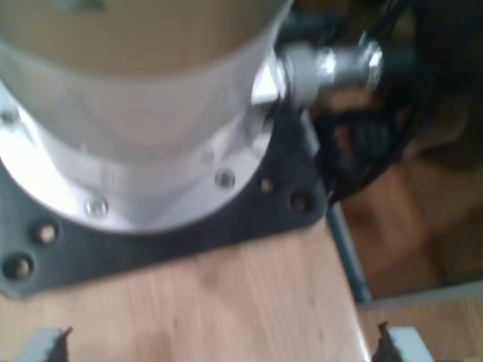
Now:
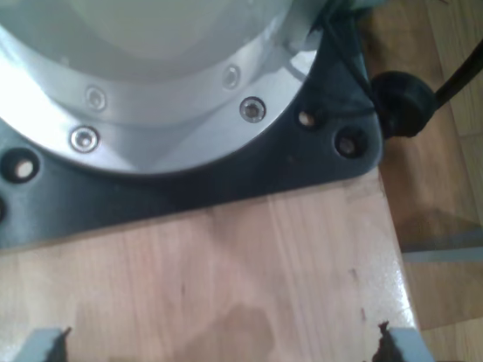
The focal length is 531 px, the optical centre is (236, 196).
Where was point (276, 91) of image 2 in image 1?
[241, 166]
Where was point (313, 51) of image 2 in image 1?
[268, 136]
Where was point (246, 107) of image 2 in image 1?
[220, 179]
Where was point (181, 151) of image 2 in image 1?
[171, 211]
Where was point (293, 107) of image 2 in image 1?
[256, 176]
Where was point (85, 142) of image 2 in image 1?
[97, 210]
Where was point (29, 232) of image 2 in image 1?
[52, 281]
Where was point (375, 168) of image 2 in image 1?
[322, 219]
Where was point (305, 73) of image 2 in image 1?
[262, 148]
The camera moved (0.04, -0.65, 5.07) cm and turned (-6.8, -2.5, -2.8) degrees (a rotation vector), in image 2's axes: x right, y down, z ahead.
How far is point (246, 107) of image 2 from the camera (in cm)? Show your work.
In image 1: (220, 179)
Lens distortion: small
With the camera's turn undone = (220, 179) rotated by (6.8, 2.5, 2.8) degrees = (246, 115)
Parallax in y = 115 - 107 = 8 px, too small to triangulate
Depth ~ 14.5 cm
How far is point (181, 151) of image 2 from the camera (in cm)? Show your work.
In image 1: (171, 211)
Lens distortion: small
With the camera's turn undone = (171, 211) rotated by (6.8, 2.5, 2.8) degrees = (195, 145)
Parallax in x = 195 - 181 = 14 px
Pixels from centre = 195 - 236 = -41 px
Depth = (focal length * move right - pixels from centre * move ahead) / parallax = (531 * 0.04 - (-41) * 5.07) / 14 = (21.24 - (-207.87)) / 14 = 229.11 / 14 = 16.4 cm
